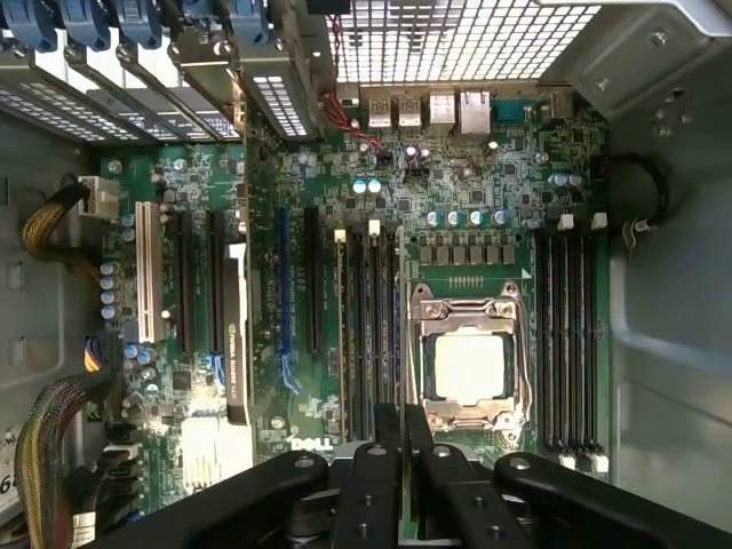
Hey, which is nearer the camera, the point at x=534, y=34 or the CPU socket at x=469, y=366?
The point at x=534, y=34, by the look of it.

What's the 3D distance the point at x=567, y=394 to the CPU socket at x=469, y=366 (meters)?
It comes to 0.067m.

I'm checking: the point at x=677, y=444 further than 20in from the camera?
no

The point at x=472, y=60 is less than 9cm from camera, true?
no

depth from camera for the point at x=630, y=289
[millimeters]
About 268mm from the camera.

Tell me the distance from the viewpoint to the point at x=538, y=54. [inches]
It's about 8.4in away.

